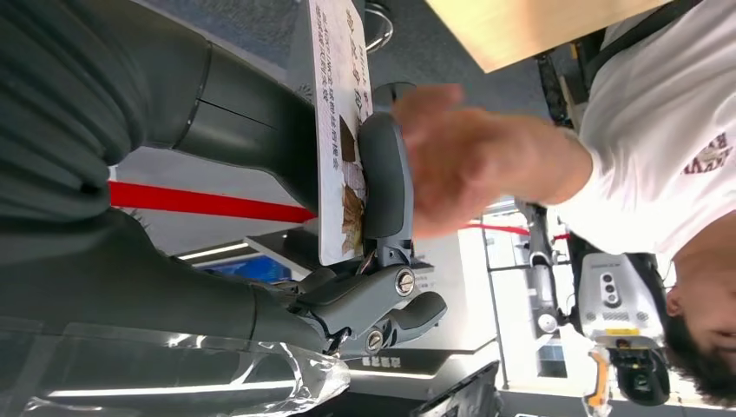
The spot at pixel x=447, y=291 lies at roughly 567.6 cm from the camera.
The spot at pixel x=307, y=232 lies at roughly 105.9 cm from the camera.
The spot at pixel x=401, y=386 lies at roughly 563.0 cm from the camera.
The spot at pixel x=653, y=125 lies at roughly 65.1 cm from the camera.
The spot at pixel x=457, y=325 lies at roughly 551.9 cm from the camera.
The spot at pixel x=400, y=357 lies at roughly 575.4 cm from the camera.
